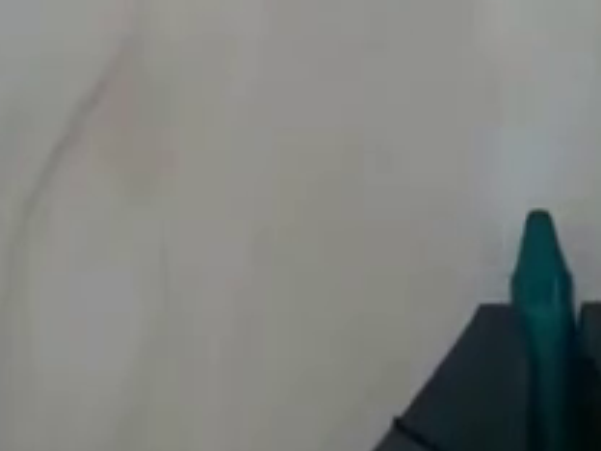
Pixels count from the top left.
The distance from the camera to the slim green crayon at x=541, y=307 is 10cm.
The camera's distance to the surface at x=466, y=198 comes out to 13cm.
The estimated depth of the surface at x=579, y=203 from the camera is 12cm.
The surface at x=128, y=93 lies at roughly 15cm from the camera.
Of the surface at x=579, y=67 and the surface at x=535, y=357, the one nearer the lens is the surface at x=535, y=357.
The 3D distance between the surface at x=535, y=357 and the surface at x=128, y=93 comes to 8cm.
